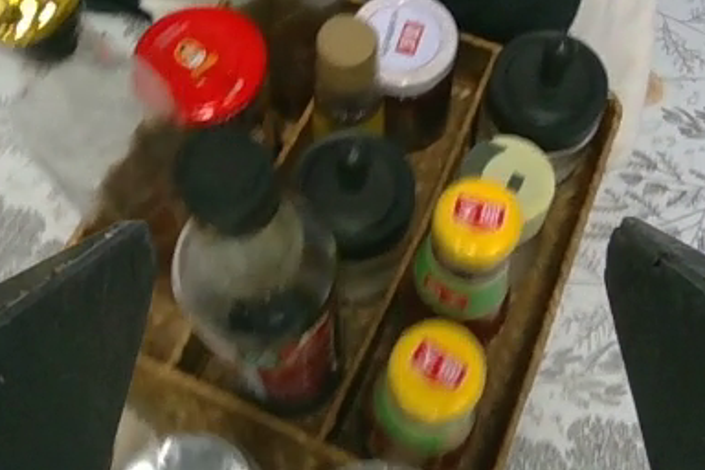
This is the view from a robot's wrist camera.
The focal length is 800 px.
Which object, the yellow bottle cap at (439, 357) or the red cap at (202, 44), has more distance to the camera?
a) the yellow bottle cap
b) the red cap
b)

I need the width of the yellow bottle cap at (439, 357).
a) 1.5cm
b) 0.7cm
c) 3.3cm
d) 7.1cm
c)

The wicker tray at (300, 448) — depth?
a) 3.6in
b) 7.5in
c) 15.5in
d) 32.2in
c)

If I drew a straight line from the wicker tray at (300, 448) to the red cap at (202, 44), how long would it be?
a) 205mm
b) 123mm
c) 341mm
a)

